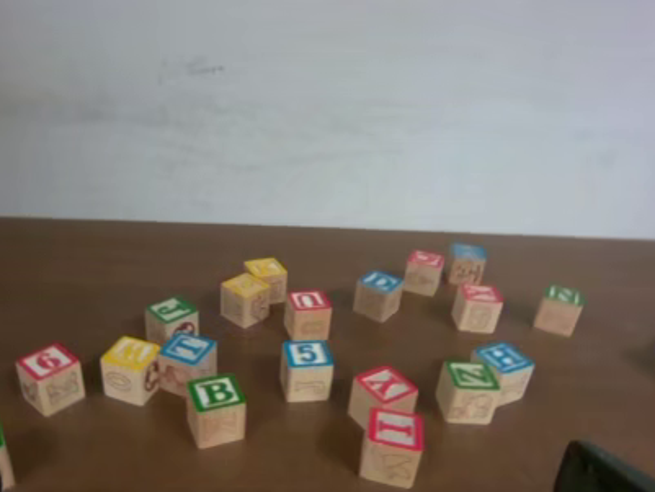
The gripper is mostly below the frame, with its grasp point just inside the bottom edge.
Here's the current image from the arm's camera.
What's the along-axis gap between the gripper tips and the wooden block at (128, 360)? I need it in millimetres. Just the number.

223

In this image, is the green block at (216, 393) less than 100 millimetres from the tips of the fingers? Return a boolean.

false

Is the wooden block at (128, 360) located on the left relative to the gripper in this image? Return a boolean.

true

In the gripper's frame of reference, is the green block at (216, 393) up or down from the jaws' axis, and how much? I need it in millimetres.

down 125

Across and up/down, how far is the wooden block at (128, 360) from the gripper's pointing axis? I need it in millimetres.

left 87 / down 119

